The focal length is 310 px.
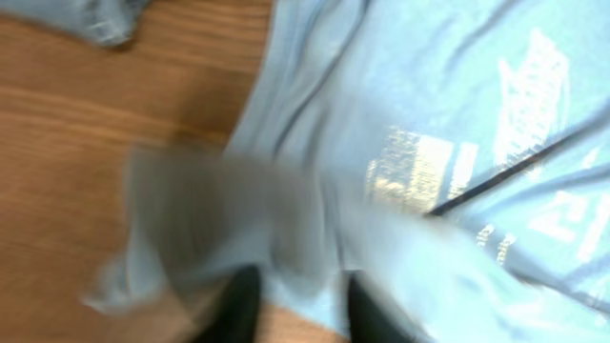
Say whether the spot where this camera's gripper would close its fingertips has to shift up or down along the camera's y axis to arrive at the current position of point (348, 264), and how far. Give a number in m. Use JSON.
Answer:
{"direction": "down", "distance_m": 0.033}

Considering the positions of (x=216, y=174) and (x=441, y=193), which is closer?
(x=216, y=174)

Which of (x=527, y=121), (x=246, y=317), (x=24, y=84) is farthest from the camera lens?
(x=527, y=121)

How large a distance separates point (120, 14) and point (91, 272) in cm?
16.4

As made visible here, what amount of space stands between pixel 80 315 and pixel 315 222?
0.172 meters

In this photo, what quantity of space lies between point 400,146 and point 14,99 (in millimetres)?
251

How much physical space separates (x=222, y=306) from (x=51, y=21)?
18.7 cm

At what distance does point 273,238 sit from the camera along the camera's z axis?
21.6 centimetres

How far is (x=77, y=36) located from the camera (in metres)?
0.190

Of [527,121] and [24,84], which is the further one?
[527,121]

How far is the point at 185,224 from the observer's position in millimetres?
209

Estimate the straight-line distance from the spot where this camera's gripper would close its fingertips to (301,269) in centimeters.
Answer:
13.0

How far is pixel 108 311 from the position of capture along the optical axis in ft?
0.689

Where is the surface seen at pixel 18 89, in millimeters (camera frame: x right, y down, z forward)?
(-177, -51, 189)

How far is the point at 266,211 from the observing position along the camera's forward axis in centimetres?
21.4

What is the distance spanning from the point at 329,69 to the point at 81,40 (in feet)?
0.515

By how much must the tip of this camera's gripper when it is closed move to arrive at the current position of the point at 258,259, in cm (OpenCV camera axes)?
(-3.2, 2.8, 12.2)

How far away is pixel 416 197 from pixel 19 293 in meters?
0.278

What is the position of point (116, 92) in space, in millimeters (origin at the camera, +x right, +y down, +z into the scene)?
(-121, -51, 196)

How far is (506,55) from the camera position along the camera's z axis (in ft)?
0.733

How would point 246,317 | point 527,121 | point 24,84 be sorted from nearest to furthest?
point 246,317, point 24,84, point 527,121

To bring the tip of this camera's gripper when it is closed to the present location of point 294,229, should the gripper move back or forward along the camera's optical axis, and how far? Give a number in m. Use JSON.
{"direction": "forward", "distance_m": 0.122}

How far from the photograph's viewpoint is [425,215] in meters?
0.229

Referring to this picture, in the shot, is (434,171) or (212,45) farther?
(434,171)

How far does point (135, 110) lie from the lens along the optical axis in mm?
198

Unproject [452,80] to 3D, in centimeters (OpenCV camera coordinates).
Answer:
(10.5, -6.6, 22.1)

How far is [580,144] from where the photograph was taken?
237 mm
